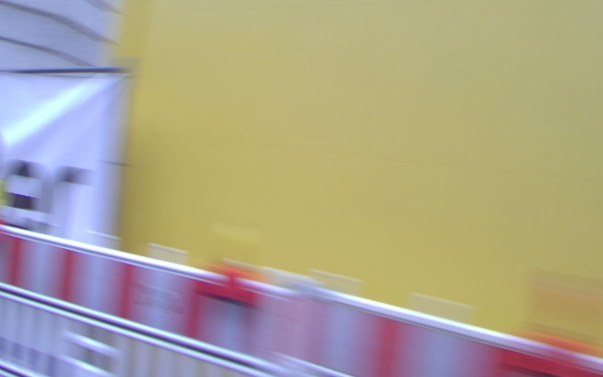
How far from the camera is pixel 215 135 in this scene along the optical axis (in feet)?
9.86

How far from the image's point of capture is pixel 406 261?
246 centimetres

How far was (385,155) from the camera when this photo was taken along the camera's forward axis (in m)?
2.56

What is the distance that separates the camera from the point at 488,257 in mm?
2340

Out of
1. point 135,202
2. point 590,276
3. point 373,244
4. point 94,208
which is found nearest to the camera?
point 590,276

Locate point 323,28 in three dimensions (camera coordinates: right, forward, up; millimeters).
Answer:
(102, 2733, 722)

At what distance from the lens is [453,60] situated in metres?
2.45

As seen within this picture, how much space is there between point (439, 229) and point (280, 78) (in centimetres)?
104

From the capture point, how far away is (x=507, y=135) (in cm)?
234

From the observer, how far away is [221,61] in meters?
3.01

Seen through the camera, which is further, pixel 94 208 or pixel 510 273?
pixel 94 208

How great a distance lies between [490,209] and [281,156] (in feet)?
3.24

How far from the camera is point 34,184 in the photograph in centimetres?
317

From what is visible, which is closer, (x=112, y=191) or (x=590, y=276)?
(x=590, y=276)

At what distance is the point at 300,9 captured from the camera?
2.82 m

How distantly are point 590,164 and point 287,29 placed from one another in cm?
145

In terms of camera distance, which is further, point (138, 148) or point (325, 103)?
point (138, 148)

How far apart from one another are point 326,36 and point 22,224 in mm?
1984

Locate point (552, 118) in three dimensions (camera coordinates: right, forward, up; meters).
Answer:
(0.96, 2.27, 0.26)

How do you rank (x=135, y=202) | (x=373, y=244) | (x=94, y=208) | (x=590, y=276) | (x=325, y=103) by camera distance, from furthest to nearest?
(x=135, y=202) → (x=94, y=208) → (x=325, y=103) → (x=373, y=244) → (x=590, y=276)

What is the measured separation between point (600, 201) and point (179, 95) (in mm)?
2074

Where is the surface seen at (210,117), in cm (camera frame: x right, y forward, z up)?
(-47, 302, 36)

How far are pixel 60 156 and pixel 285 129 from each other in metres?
1.27
